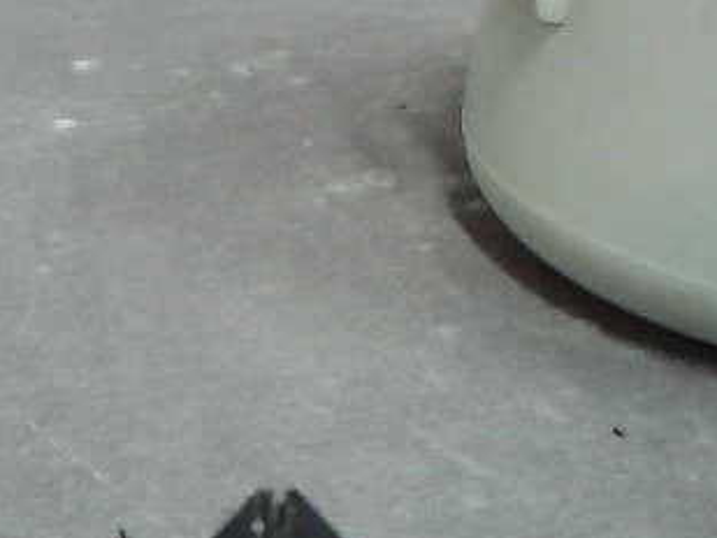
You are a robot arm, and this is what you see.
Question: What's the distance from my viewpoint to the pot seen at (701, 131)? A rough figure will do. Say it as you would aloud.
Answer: thirty centimetres

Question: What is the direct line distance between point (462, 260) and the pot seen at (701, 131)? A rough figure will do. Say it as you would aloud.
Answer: eleven centimetres

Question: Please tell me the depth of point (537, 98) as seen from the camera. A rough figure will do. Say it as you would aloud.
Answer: thirty-four centimetres

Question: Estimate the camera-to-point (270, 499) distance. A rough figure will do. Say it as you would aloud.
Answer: thirteen centimetres

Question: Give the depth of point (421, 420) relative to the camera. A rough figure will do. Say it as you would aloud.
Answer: thirty-one centimetres

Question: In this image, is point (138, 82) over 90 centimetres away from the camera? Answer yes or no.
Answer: no

